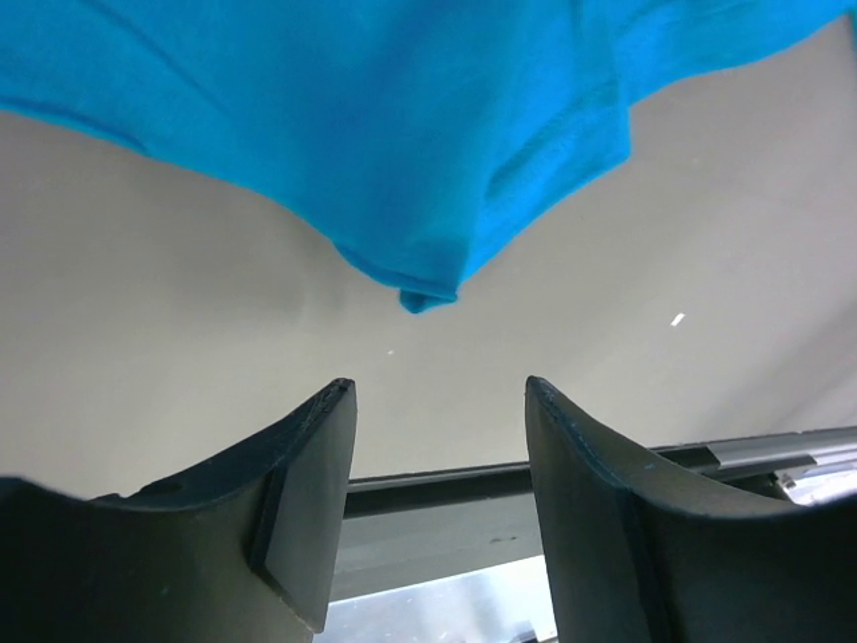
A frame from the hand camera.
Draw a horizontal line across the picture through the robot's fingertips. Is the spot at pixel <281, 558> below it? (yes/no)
yes

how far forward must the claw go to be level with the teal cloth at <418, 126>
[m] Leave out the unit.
0.021

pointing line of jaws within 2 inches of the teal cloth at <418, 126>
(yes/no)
no

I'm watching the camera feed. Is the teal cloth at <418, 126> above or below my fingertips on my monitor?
above

